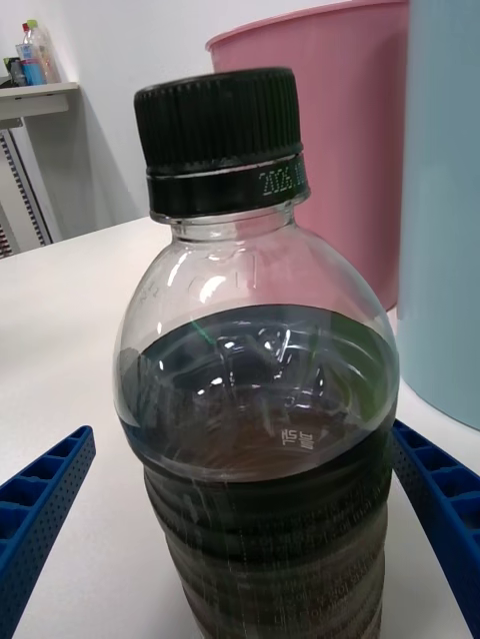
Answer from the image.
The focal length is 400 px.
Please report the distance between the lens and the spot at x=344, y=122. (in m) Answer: around 0.257 m
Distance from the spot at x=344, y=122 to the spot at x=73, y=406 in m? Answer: around 0.276 m
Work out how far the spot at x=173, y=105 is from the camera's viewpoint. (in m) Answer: around 0.070 m
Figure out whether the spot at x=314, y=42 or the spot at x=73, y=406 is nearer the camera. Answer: the spot at x=314, y=42
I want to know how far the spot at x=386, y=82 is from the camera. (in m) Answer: around 0.252 m
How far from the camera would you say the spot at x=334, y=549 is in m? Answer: around 0.087 m
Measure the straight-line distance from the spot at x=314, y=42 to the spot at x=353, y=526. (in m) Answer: around 0.262 m
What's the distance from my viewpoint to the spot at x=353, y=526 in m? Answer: around 0.087 m
